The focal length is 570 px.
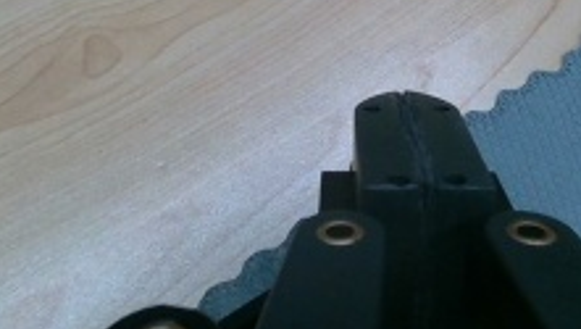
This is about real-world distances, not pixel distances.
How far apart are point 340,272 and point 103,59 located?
0.128m

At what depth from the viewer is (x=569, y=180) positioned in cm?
15.6

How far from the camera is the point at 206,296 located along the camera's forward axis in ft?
0.470

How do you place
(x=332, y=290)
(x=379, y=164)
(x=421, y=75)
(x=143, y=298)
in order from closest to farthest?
(x=332, y=290) → (x=379, y=164) → (x=143, y=298) → (x=421, y=75)

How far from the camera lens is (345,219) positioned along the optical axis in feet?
0.258

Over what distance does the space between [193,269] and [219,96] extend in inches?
1.97

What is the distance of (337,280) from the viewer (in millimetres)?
67

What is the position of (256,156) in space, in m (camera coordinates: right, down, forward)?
(-0.009, -0.002, 0.159)

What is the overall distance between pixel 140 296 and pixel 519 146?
0.359 feet

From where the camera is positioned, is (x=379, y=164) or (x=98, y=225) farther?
(x=98, y=225)

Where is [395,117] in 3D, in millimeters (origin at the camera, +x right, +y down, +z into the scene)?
(21, -10, 113)

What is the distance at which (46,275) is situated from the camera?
147 millimetres

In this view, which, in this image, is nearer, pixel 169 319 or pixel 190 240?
pixel 169 319

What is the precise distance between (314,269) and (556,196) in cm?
11.0

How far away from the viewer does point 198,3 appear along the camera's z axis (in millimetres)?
181

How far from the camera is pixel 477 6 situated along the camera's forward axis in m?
0.181

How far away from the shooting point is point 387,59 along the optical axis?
6.78 inches

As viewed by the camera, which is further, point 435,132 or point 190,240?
point 190,240

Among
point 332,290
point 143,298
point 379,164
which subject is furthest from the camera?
point 143,298

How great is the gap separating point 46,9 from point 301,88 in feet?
0.274

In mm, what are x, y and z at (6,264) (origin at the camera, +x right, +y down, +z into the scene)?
(-69, 24, 148)

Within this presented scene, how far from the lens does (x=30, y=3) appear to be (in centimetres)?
18.0
